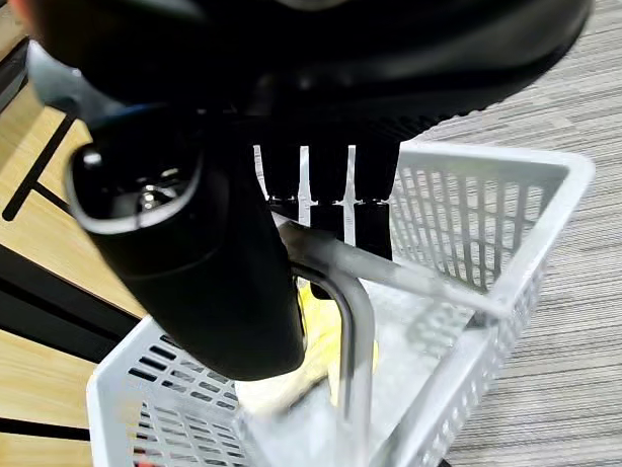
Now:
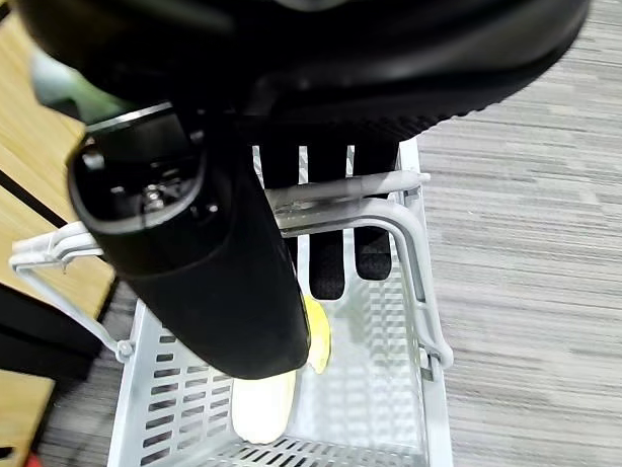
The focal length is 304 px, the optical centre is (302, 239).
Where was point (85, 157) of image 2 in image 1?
on the gripper
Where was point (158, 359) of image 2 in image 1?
hidden
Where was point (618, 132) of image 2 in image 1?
[563, 77]
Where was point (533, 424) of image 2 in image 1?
[551, 329]
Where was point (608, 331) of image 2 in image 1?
[599, 235]
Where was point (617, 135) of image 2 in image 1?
[562, 79]
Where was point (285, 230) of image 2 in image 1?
on the gripper
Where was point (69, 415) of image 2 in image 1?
hidden
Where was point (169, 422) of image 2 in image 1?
hidden
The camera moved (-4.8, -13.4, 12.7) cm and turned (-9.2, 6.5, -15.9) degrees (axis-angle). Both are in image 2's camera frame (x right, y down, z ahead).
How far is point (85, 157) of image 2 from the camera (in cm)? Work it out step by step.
Match in image 1: it moves with the camera, so can't triangulate
Estimated depth ≈ 6.1 cm
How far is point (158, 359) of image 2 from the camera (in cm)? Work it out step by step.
Match in image 1: hidden, so can't triangulate
Estimated depth ≈ 29.9 cm
